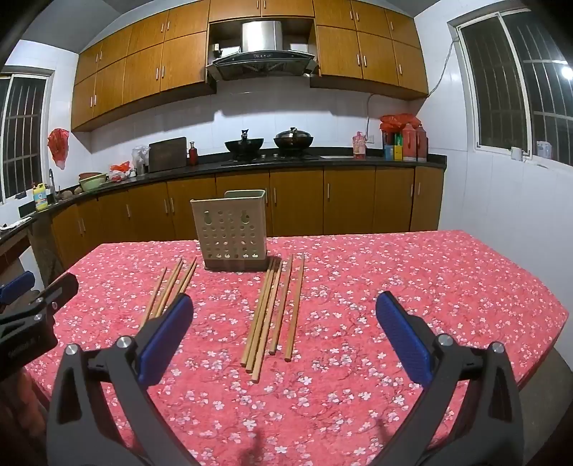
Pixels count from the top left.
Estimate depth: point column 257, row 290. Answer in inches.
Its depth is about 13.9 inches.
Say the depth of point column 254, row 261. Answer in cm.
Its depth is about 41.1 centimetres.
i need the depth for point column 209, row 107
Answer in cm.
Point column 209, row 107 sits about 172.8 centimetres away.
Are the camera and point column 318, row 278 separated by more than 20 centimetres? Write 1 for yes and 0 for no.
1
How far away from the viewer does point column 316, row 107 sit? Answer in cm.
181.5 centimetres, roughly.
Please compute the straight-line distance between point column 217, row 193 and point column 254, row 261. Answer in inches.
approx 46.6 inches
